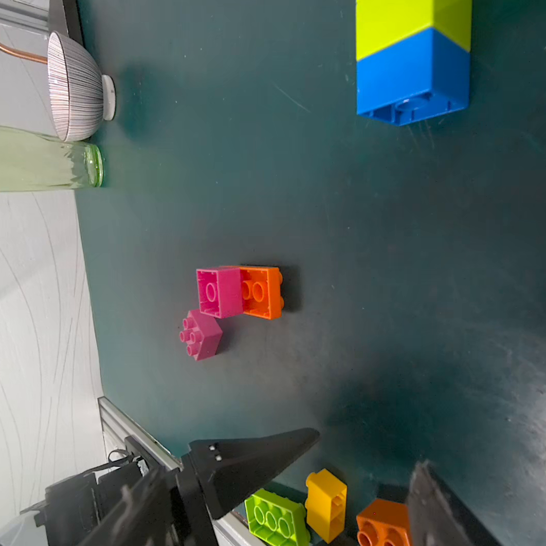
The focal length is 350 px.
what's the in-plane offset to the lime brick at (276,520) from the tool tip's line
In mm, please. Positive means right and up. (-6, -169)
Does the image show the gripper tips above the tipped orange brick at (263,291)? no
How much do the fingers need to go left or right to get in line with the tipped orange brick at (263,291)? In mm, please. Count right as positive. -15
